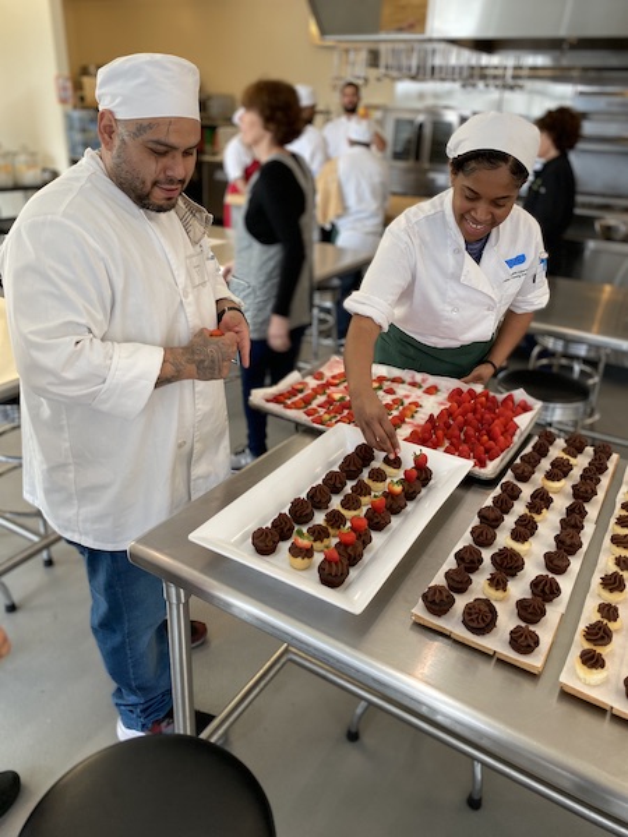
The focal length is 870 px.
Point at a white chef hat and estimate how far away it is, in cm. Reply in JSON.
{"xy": [148, 87], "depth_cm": 156.3}
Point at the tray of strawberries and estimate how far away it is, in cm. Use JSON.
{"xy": [415, 410], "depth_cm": 210.9}
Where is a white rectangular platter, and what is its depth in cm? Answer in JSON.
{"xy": [299, 483], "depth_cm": 175.2}
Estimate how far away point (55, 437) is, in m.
1.723
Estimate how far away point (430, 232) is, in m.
2.038
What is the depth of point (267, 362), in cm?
315.9
